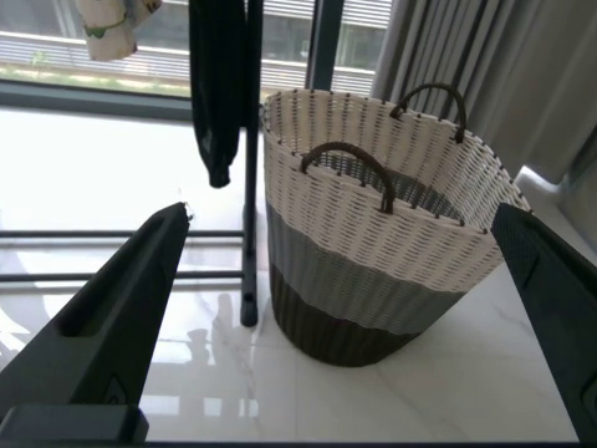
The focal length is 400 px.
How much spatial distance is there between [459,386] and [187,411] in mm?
542

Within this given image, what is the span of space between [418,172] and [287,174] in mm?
338

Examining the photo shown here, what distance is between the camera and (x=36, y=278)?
859mm

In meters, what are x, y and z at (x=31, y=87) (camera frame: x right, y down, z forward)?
(-0.865, -0.442, 1.298)

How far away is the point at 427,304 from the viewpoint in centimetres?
66.3

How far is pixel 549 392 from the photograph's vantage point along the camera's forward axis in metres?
0.83

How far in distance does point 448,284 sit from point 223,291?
1.664 feet

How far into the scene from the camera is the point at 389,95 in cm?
123.9

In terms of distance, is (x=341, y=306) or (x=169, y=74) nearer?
(x=341, y=306)

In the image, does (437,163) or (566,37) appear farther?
(566,37)

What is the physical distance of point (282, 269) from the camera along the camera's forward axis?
0.76 m

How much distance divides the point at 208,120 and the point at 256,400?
0.51m

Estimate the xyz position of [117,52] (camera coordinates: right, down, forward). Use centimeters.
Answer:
(-22.9, -21.7, 50.6)

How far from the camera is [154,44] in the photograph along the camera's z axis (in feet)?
4.17

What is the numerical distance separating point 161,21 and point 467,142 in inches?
39.61

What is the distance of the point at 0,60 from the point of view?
128.8 cm

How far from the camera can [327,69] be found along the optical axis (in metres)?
1.27

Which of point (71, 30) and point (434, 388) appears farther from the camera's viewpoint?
point (71, 30)

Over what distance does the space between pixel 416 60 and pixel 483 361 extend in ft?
2.72

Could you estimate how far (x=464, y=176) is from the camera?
0.75m

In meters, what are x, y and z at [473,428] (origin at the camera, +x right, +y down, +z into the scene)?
(0.337, 0.394, 0.758)
